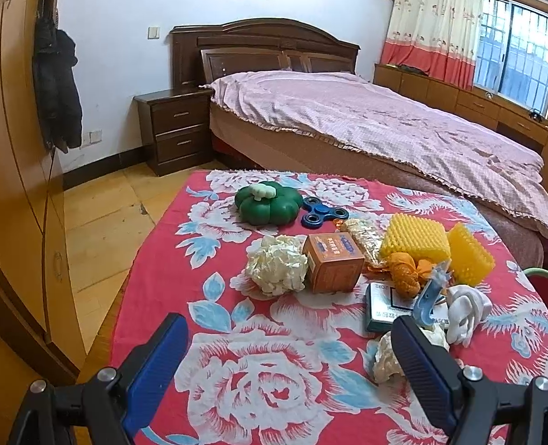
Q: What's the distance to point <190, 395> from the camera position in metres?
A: About 0.18 m from the camera.
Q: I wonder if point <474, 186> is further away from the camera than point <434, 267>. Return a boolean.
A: true
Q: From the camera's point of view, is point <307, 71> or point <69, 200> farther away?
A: Point <307, 71> lies farther out.
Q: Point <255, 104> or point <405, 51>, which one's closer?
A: Point <255, 104>, I think.
